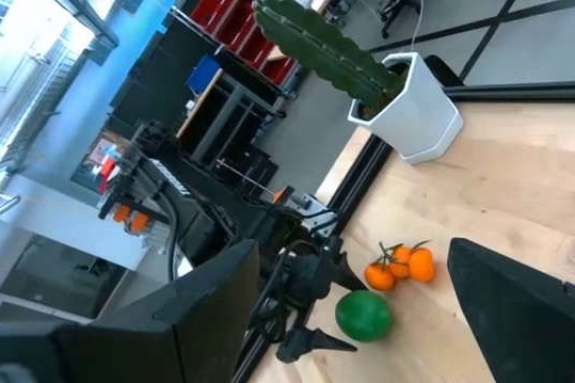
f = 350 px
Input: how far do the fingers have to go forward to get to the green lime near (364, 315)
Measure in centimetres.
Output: 27.1 cm
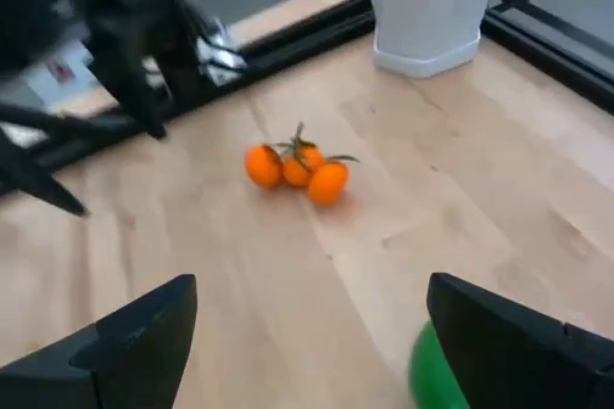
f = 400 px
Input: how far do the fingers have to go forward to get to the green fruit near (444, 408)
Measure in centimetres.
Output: 7.7 cm
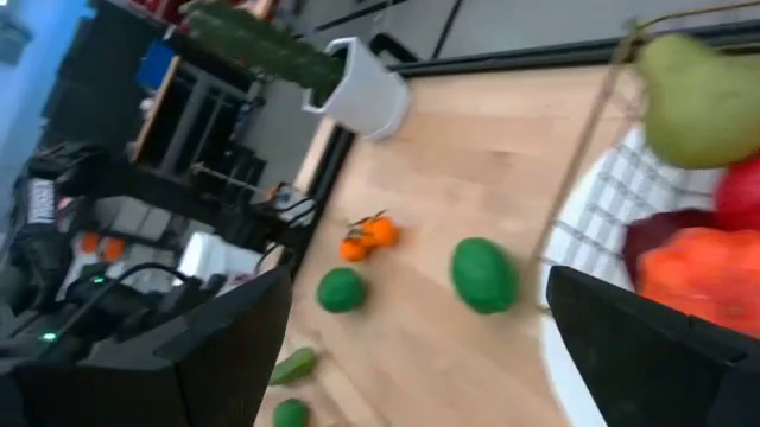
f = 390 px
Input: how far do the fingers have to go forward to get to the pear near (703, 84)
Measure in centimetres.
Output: 14.9 cm
